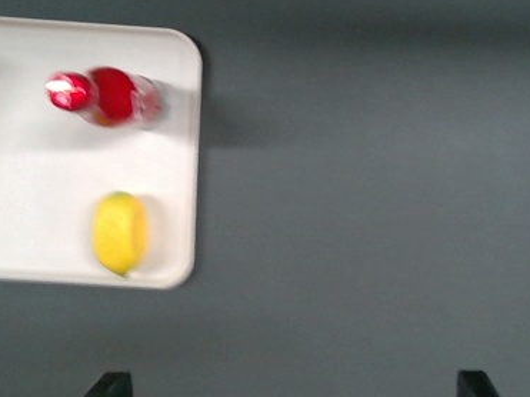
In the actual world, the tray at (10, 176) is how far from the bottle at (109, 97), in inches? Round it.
It comes to 8 inches.
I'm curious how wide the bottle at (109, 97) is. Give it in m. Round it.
Maybe 0.05 metres.
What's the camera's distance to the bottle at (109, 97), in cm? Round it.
About 45 centimetres.
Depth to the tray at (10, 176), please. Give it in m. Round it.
Somewhere near 0.58 metres.
